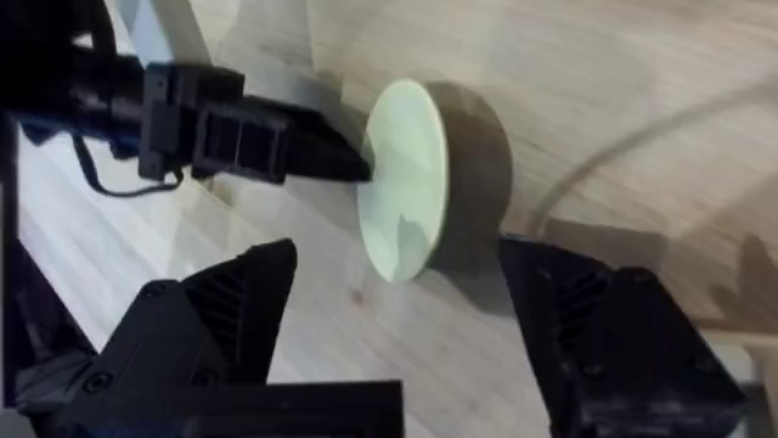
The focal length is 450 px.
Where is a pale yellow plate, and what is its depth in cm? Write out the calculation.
Location: (404, 198)
Edges: (402, 80), (402, 280)
Size in pixels = 280 - 80 = 200 px
Physical size ≈ 11.3 cm
Distance from the camera = focal length × physical size / size in pixels = 450 × 11.3 / 200 = 25.4 cm
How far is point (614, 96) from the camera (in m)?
0.210
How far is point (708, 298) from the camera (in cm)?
19.6
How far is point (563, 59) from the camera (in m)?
0.223
